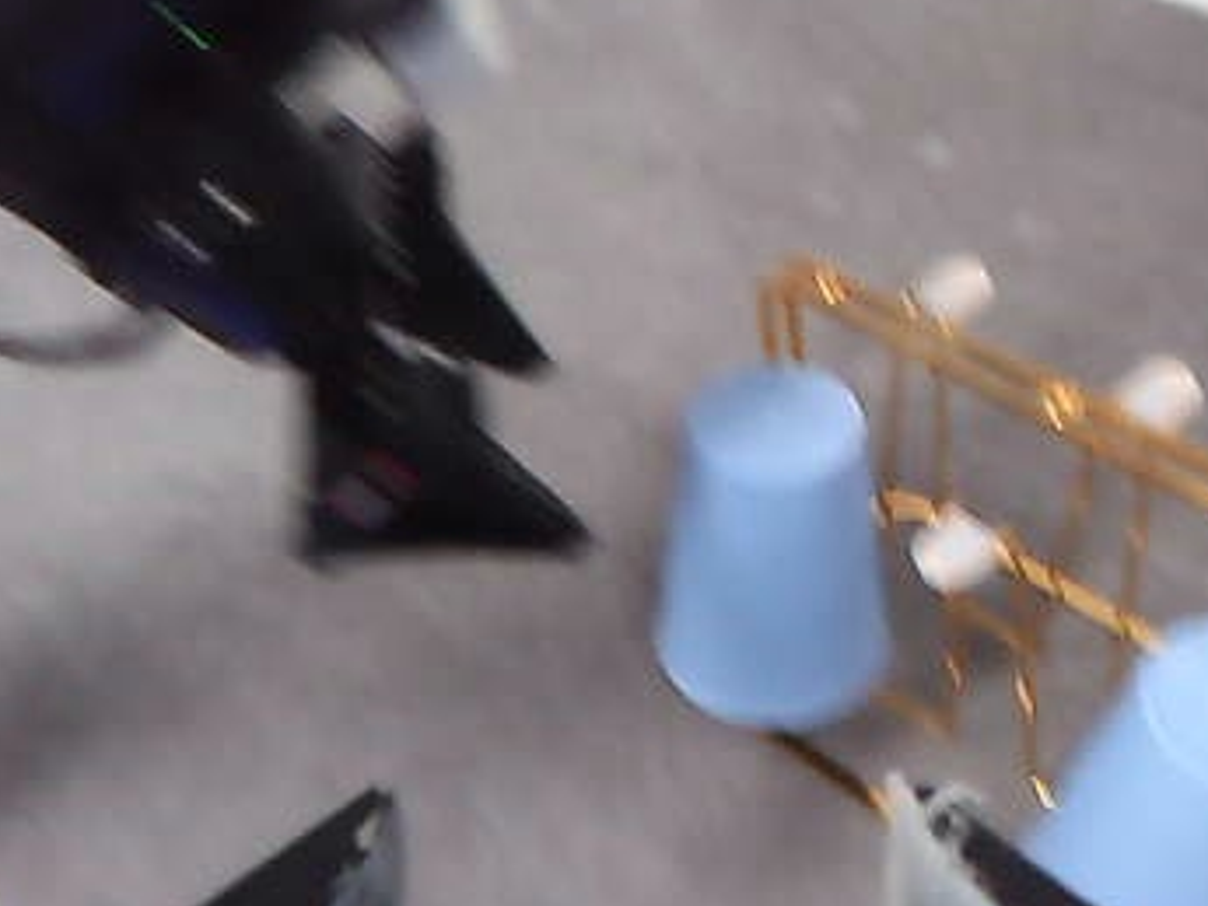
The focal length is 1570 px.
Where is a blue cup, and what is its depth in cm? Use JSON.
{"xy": [772, 634], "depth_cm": 50.7}
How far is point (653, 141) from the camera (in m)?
0.852
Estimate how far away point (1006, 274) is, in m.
0.755
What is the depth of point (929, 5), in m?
0.919
